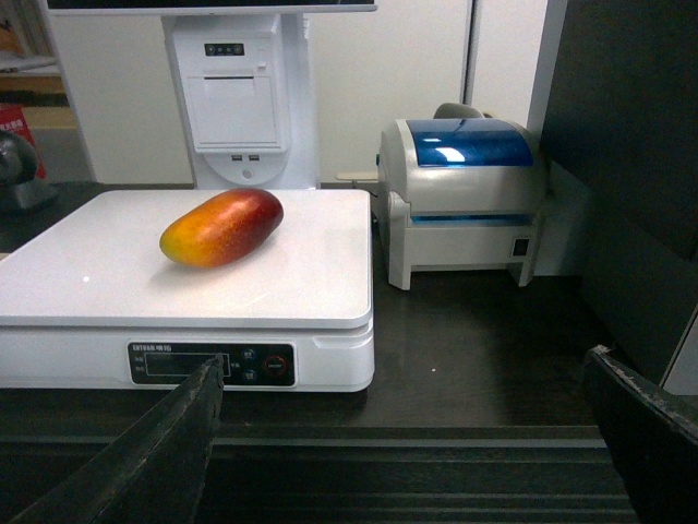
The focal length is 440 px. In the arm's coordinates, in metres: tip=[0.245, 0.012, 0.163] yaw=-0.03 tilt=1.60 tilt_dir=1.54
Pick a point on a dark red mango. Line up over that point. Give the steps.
Dark red mango: pixel (224, 226)
Where the gripper would land: below the picture
Error right in the picture ≈ -0.126 m
Error up in the picture ≈ 0.270 m
Picture right, in the arm's axes = (cos(yaw), sin(yaw)) = (cos(-0.03), sin(-0.03)) = (1.000, -0.030)
Picture up, in the arm's axes = (-sin(yaw), cos(yaw)) = (0.030, 1.000)
Move = error right × picture right + error up × picture up = -0.126 × (1.000, -0.030) + 0.270 × (0.030, 1.000) = (-0.118, 0.274) m
Goal = tip + move = (0.245, 0.012) + (-0.118, 0.274) = (0.127, 0.286) m
Distance to move = √((-0.118)² + 0.274²) = 0.298 m
Already lined up (within 0.02 m)? 0.298 ≥ 0.02, so no
